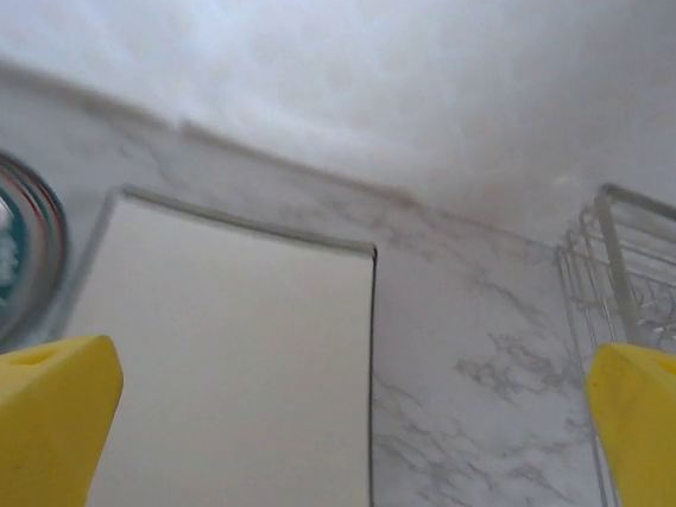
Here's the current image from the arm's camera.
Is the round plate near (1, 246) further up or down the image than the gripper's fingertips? In the image, the round plate near (1, 246) appears further up.
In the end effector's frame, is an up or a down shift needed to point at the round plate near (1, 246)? In the gripper frame, the vertical direction toward the round plate near (1, 246) is down.
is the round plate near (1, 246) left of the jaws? Yes.
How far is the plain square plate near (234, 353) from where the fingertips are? The gap between the jaw tips and the plain square plate near (234, 353) is about 10.8 in.
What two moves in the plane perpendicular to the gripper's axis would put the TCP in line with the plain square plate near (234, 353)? To line the gripper up with the plain square plate near (234, 353) in its own frame, it should move 3.6 in left and 7.3 in down.
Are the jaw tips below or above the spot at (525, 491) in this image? In the image, the jaw tips are above the spot at (525, 491).
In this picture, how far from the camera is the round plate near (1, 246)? From the viewpoint of this photo, the round plate near (1, 246) is 11.7 in away.
